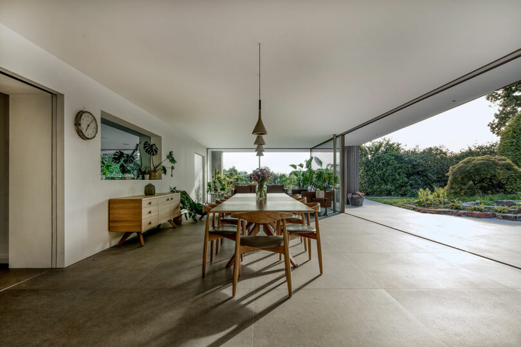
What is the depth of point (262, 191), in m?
3.318
